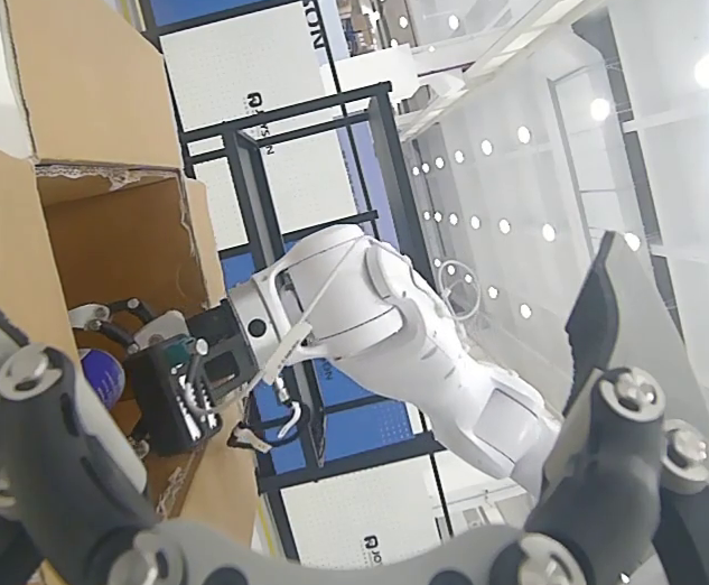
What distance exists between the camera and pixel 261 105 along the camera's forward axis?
325.2 centimetres

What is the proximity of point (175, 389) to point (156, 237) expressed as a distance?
0.280m

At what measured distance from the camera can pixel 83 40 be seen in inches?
12.72

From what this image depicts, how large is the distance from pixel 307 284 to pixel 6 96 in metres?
0.379

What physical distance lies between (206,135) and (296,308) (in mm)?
772

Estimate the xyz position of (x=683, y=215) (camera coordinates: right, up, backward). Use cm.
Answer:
(324.2, 74.3, -521.4)

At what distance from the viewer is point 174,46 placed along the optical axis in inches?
124.16

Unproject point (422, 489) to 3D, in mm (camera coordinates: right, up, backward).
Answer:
(451, -1292, -3748)

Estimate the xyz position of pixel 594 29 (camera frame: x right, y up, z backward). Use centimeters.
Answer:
(262.2, 283.4, -549.8)

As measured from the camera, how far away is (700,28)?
4402 mm

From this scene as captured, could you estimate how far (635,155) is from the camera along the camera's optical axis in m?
5.633

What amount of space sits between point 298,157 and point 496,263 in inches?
202.08

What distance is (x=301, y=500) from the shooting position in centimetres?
371.4

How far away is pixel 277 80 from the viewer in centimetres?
322.7

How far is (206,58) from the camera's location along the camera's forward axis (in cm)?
317.9

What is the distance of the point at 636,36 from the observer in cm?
506.8
